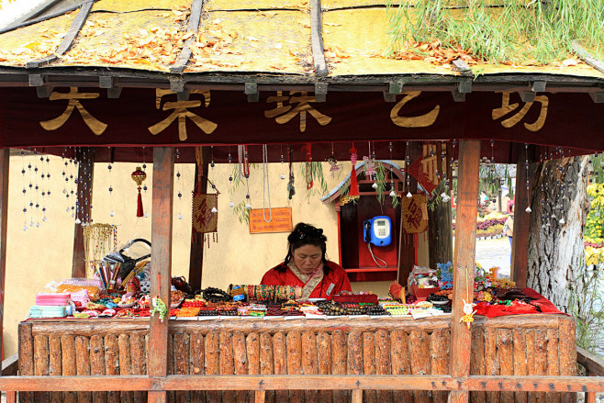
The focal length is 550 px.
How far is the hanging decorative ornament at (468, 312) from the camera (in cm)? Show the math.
Edges: (472, 302), (468, 329)
True size ≈ 21.3 cm
Size in the image = √((472 - 468)² + (329 - 302)²) = 27 px
Depth = focal length × true size / size in the image = 550 × 21.3 / 27 = 433.9 cm
